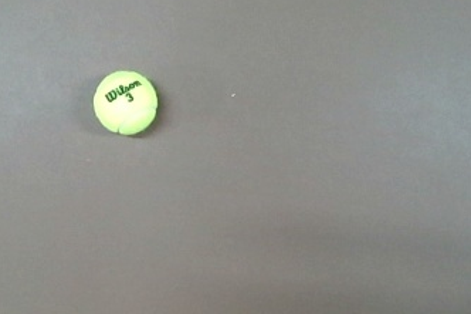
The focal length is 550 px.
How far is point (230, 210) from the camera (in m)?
0.651
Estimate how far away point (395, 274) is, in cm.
66.2
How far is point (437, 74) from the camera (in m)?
0.636
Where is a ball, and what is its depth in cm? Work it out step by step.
Pixel: (126, 101)
Opposite edges: (125, 71), (125, 134)
Span in pixels = 134 - 71 = 63 px
True span ~ 6.6 cm
Depth = focal length * true span / span in pixels = 550 * 6.6 / 63 = 57.6 cm
